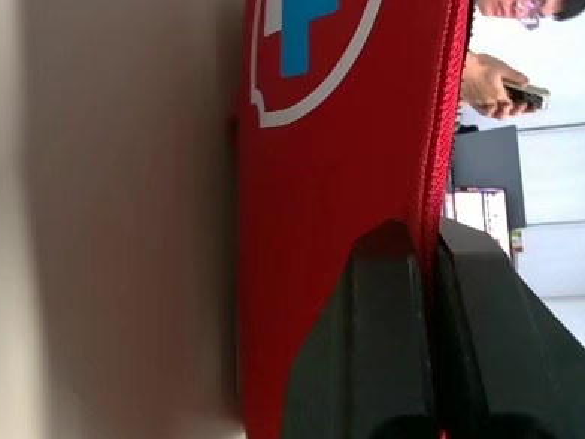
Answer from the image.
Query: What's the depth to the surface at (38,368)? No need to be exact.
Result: approx. 12 cm
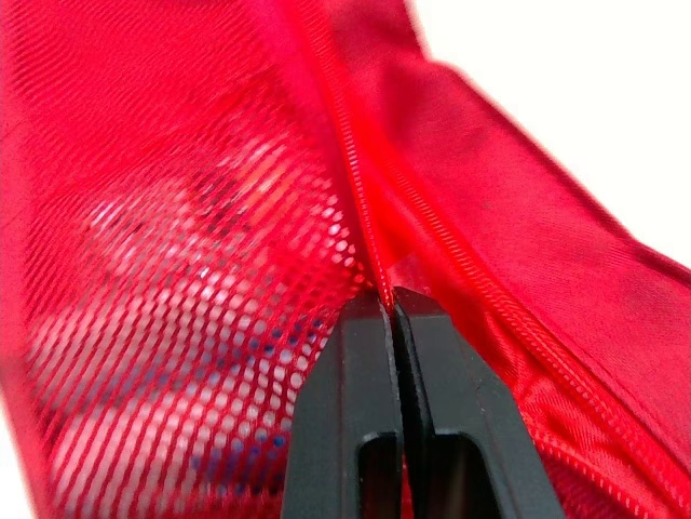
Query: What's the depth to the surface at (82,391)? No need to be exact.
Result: approx. 11 cm
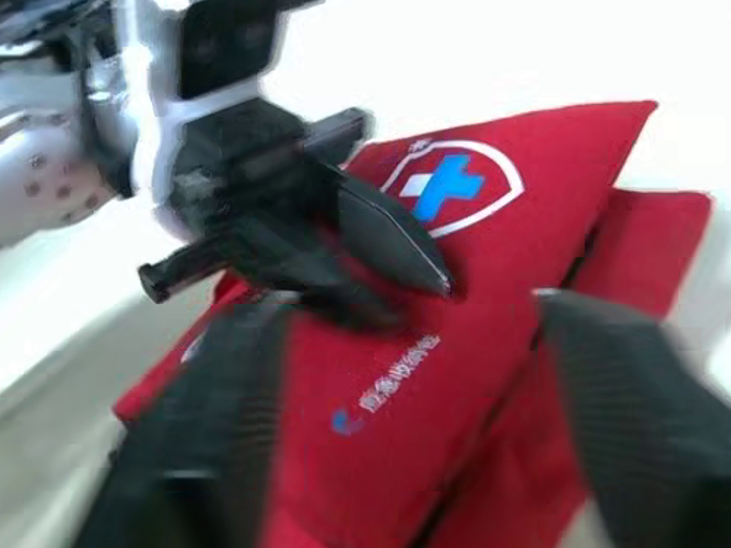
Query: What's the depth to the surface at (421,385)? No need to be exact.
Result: approx. 16 cm
